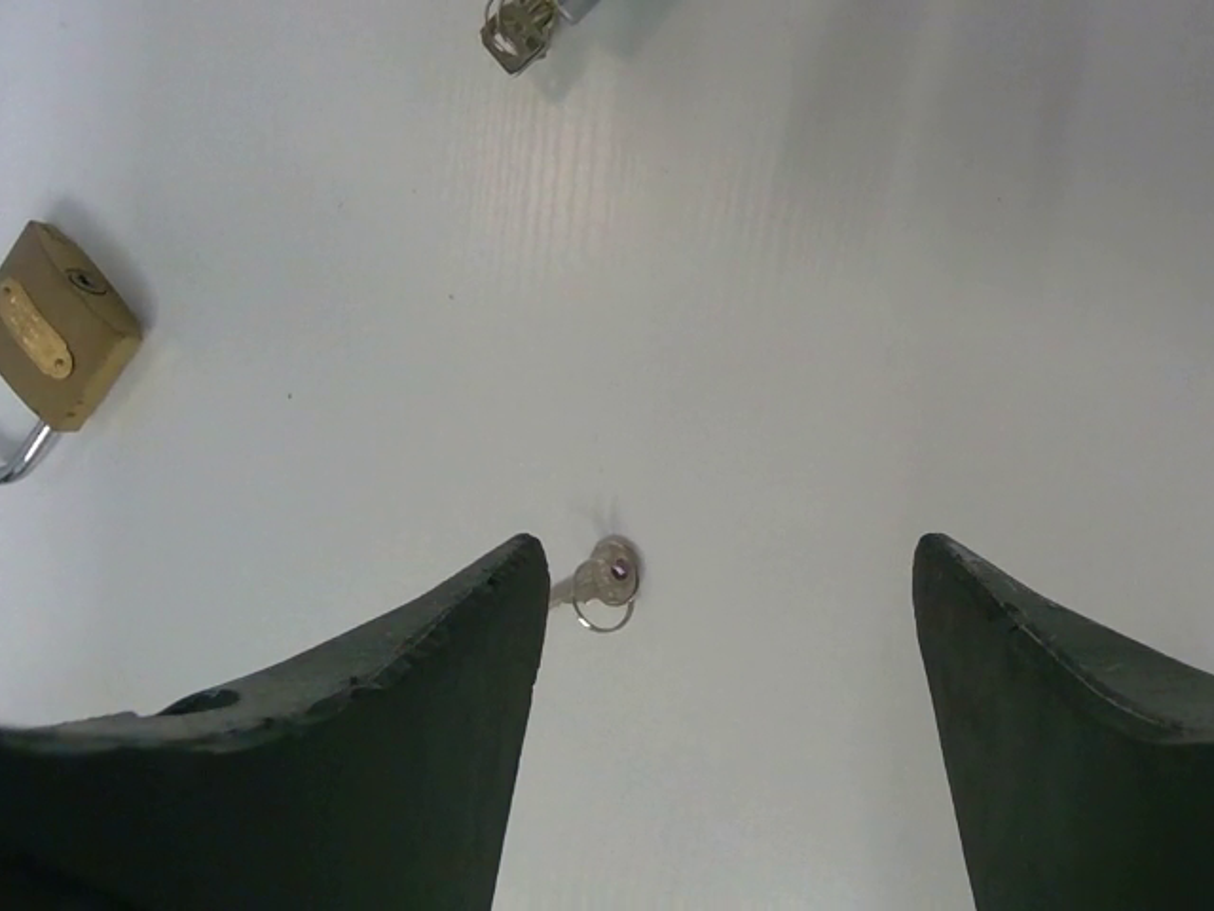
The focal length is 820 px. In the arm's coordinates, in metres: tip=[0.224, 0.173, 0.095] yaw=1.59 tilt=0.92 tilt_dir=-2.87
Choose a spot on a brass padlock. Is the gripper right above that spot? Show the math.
Brass padlock: at (52, 317)
Going straight down, the gripper lands at: (832, 516)
Offset right in the image ≈ -0.291 m
Offset up in the image ≈ 0.073 m
Image right, in the arm's axes = (cos(yaw), sin(yaw)) = (cos(1.59), sin(1.59)) = (-0.019, 1.000)
Image up, in the arm's axes = (-sin(yaw), cos(yaw)) = (-1.000, -0.019)
Move = offset right * image right + offset up * image up = -0.291 * (-0.019, 1.000) + 0.073 * (-1.000, -0.019) = (-0.067, -0.292) m
Goal = tip + move = (0.224, 0.173) + (-0.067, -0.292) = (0.157, -0.119) m
Length of the move = sqrt((-0.067)^2 + (-0.292)^2) = 0.300 m
Lined up (within 0.02 m)? 0.300 >= 0.02, so no
